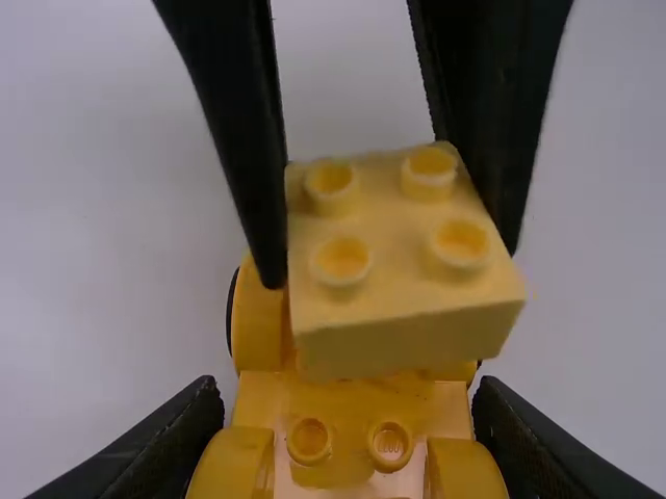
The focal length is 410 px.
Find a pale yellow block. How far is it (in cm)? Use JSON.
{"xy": [410, 316], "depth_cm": 5.7}
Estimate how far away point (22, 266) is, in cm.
13.6
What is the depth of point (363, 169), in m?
0.073
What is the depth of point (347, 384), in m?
0.088
